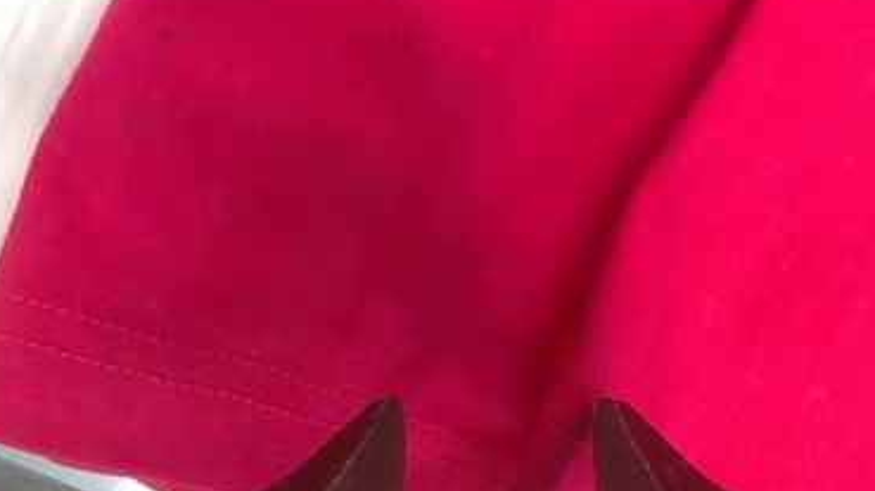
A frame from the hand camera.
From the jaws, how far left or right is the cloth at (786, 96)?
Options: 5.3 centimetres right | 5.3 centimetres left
5.3 centimetres right
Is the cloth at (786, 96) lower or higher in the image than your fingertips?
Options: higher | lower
higher
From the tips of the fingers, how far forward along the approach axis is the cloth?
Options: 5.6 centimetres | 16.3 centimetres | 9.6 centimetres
5.6 centimetres
